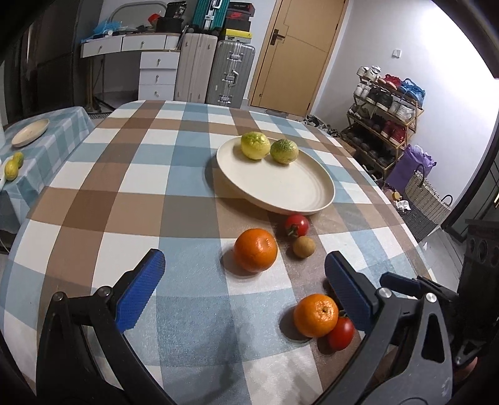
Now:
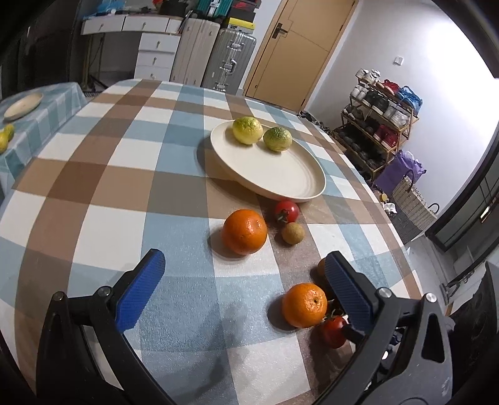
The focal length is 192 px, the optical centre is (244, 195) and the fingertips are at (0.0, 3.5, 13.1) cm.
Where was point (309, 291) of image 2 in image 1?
[320, 301]
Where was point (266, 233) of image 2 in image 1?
[277, 249]
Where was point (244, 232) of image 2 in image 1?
[254, 252]
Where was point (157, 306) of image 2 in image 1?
[174, 325]
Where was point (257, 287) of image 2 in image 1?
[270, 302]
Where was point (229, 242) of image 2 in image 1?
[241, 261]
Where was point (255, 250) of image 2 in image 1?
[266, 266]
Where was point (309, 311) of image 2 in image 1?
[319, 320]
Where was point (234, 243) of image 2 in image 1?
[246, 262]
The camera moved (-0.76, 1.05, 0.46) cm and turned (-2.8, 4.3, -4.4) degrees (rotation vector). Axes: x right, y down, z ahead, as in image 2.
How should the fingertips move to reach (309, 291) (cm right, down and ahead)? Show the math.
Same point in image 1: (320, 301)
Lens distortion: too large to triangulate
Estimated depth ≈ 14.4 cm
Right of the camera ≈ 5.6 cm
Down from the camera ≈ 8.3 cm
From the fingertips = (right, down, depth) − fingertips = (5.6, 8.3, 14.4) − (0.0, 3.5, 13.1) = (5.6, 4.8, 1.3) cm
Would closing now pinch that exact spot? no
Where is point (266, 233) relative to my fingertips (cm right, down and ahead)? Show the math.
Same point in image 1: (277, 249)
Lens distortion: small
Corrected for the turn = (277, 249) rotated by (2.8, -4.3, 4.4) degrees = (258, 240)
Shift in x = 258 − 266 = -8 px, too small to triangulate
Estimated depth ≈ 18.0 cm
Right of the camera = (x − centre x) × depth / focal length = (266 − 244) × 18.0 / 192 = 2.1 cm
Down from the camera = (y − centre y) × depth / focal length = (233 − 195) × 18.0 / 192 = 3.6 cm
From the fingertips = (right, down, depth) − fingertips = (2.1, 3.6, 18.0) − (0.0, 3.5, 13.1) = (2.1, 0.1, 4.9) cm
Would closing now pinch that exact spot? no
